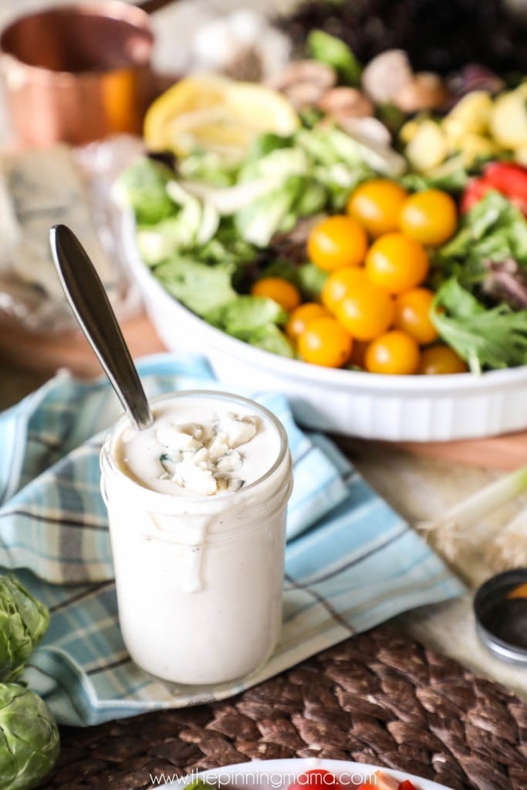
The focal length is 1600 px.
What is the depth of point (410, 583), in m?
0.66
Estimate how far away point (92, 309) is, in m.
0.56
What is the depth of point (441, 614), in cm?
65.3
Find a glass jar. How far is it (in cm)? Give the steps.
Position in the image: (200, 556)
Opposite edges: (197, 684), (200, 390)
Size in pixels = √((200 − 197)² + (684 − 390)²) = 294 px
Physical size ≈ 10.6 cm
Distance from the camera = focal length × physical size ÷ size in pixels = 1600 × 10.6 ÷ 294 = 57.7 cm
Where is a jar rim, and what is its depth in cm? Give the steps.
Position in the image: (198, 394)
Opposite edges: (100, 451), (287, 437)
Size in pixels = √((287 − 100)² + (451 − 437)²) = 188 px
Physical size ≈ 6.7 cm
Distance from the camera = focal length × physical size ÷ size in pixels = 1600 × 6.7 ÷ 188 = 57.0 cm
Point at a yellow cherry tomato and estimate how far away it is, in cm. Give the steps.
Position in the image: (376, 205)
Opposite edges: (362, 224), (394, 182)
Size in pixels = √((394 − 362)² + (224 − 182)²) = 53 px
Physical size ≈ 2.6 cm
Distance from the camera = focal length × physical size ÷ size in pixels = 1600 × 2.6 ÷ 53 = 78.5 cm
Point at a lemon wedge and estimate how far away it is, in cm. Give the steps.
Position in the image: (216, 116)
Opposite edges: (144, 122), (293, 109)
Size in pixels = √((293 − 144)² + (122 − 109)²) = 150 px
Physical size ≈ 8.4 cm
Distance from the camera = focal length × physical size ÷ size in pixels = 1600 × 8.4 ÷ 150 = 89.6 cm
